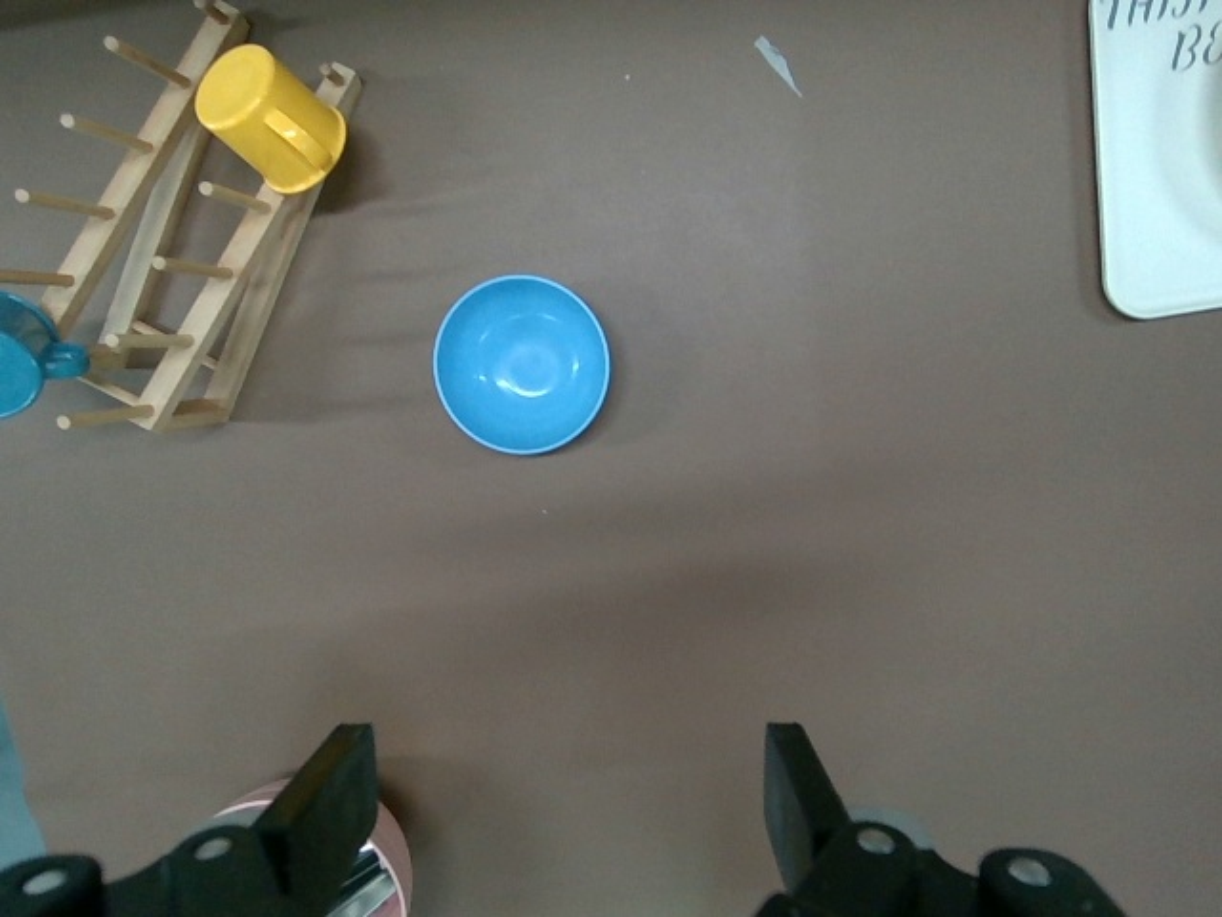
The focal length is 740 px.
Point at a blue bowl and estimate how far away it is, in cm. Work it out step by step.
Pixel: (522, 365)
Opposite edges: (432, 365), (611, 365)
Apparent span = 611 - 432 = 179 px
Real span ~ 13.7 cm
Distance from the camera = focal length * real span / apparent span = 740 * 13.7 / 179 = 56.6 cm
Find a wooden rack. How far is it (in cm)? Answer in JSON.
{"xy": [167, 239], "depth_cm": 59.7}
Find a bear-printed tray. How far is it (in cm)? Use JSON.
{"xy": [1161, 172], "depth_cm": 56.2}
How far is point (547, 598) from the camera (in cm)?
64.1
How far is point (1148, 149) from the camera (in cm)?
56.0
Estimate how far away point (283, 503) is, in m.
0.64
